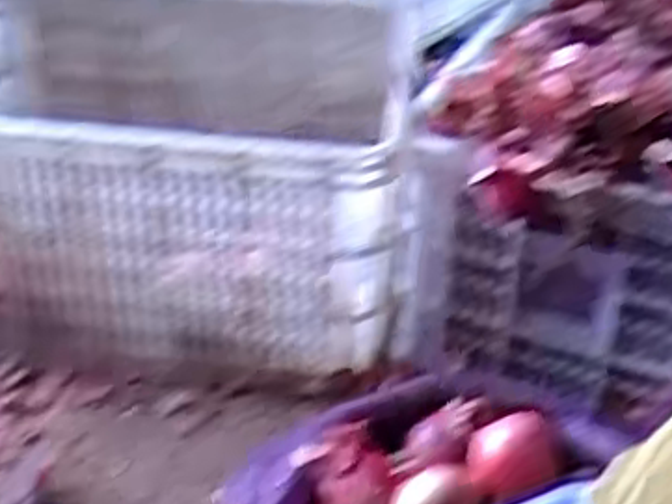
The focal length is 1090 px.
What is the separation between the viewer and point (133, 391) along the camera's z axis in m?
1.128

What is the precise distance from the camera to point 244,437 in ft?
3.621

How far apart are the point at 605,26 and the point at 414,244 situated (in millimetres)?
327

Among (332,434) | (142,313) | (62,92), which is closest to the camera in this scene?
(332,434)

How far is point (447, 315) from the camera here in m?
1.093

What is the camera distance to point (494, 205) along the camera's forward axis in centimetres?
98.1

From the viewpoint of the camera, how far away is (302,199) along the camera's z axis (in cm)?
100.1

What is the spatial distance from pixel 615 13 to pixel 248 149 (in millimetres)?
458

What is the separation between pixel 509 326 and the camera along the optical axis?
3.539 feet

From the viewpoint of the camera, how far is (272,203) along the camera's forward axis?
100.8 cm

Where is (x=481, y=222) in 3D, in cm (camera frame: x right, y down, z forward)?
(13.5, -2.8, 100.9)

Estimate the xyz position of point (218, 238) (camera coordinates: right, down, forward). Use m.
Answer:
(-0.114, -0.013, 1.052)

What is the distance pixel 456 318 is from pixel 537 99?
26.1 cm

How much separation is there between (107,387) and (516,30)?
572mm

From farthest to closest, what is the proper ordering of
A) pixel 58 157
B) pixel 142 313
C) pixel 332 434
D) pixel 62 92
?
pixel 62 92, pixel 142 313, pixel 58 157, pixel 332 434

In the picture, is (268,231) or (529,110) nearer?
(529,110)

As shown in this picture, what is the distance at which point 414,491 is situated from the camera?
86.4 cm

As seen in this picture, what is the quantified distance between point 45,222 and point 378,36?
0.517 metres

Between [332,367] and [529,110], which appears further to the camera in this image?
[332,367]

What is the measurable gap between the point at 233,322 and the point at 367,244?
0.171 metres

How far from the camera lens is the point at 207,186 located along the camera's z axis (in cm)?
100.8

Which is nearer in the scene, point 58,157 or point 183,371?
point 58,157

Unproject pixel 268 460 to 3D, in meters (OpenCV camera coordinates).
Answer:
(-0.058, 0.180, 0.940)
